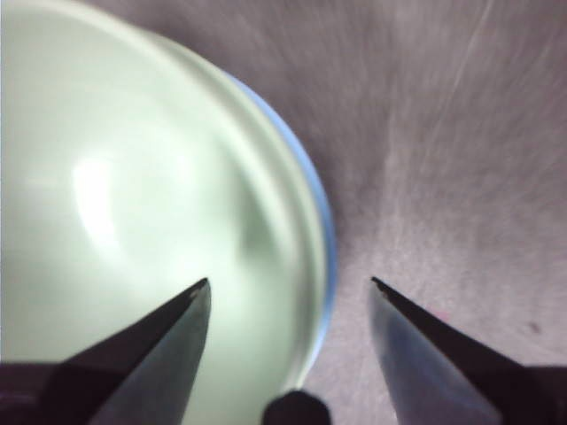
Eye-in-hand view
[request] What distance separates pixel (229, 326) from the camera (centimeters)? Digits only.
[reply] 17.7
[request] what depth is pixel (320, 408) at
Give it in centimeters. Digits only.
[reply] 6.4
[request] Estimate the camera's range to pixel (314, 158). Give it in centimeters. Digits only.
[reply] 17.6
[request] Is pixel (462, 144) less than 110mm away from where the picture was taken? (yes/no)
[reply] No.
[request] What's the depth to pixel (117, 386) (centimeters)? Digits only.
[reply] 7.3
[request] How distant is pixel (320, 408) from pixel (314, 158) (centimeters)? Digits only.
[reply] 12.5
